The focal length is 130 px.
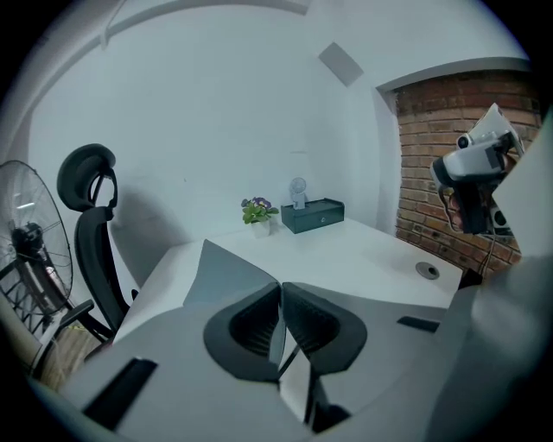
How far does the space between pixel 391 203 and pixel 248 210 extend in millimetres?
756

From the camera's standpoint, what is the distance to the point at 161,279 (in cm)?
28.2

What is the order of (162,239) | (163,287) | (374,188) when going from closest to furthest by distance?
(163,287) → (162,239) → (374,188)

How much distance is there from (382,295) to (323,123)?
0.674 meters

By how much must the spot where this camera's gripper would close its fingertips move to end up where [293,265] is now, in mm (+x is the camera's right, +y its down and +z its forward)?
(33, 59, 204)

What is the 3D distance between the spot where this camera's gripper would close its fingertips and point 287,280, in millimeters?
178

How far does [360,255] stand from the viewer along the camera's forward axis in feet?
1.009

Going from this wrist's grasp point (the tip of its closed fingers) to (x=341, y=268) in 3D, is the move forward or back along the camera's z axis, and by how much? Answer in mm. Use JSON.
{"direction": "forward", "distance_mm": 167}

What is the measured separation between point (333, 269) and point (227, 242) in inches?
14.39

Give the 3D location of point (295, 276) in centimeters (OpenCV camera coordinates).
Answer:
(4.3, 12.6, 27.6)

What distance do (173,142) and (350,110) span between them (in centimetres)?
83.0

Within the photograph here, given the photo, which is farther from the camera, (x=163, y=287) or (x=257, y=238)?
(x=257, y=238)

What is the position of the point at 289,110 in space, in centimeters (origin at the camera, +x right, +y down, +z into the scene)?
(5.1, -45.9, 45.0)

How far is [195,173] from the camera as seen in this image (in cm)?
42.7

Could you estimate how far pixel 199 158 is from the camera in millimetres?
415

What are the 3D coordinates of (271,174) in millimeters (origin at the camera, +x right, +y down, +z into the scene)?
(-21, -186, 514)

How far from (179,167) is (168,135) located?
0.429 ft

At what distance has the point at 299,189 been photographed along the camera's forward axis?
1.639 ft

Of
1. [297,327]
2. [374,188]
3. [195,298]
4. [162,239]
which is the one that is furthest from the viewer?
[374,188]

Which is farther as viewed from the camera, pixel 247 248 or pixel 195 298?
pixel 247 248

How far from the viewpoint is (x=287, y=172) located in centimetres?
52.9

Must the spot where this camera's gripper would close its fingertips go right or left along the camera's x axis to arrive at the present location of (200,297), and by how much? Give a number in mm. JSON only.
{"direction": "left", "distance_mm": 160}

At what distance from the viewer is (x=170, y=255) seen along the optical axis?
406 mm

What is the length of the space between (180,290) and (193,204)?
324mm

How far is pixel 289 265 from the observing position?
12.42 inches

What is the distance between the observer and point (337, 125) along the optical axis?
0.522 m
